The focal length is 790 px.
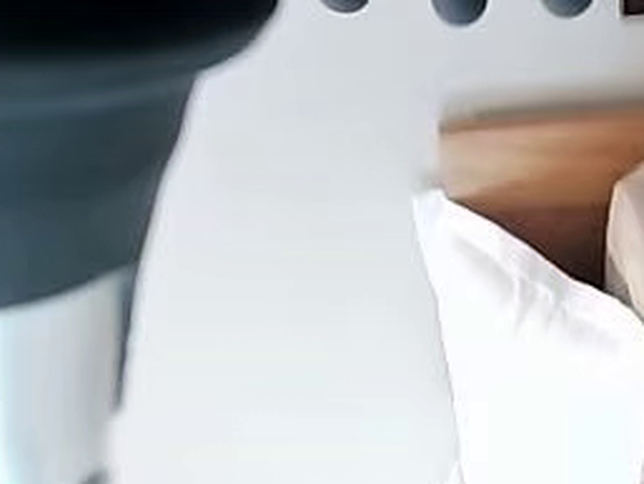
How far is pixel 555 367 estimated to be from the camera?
2.903ft

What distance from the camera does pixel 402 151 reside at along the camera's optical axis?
41.28 inches

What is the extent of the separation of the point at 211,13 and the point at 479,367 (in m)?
0.950

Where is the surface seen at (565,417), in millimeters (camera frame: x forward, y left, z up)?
(882, -273, -197)

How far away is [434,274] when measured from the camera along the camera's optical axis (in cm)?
106.2

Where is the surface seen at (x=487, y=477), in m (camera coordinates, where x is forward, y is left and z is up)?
(1.026, -0.213, -0.298)

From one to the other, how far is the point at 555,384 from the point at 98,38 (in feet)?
2.901

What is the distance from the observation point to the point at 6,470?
3.89 inches

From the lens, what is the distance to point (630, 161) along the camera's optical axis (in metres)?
0.976

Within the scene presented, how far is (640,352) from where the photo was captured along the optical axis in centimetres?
80.3

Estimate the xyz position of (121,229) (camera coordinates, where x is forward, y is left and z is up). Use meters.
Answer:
(0.084, 0.020, 0.001)

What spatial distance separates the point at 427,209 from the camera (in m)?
1.072

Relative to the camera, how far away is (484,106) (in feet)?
3.262

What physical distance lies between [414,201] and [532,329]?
263 millimetres

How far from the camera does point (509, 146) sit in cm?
99.4
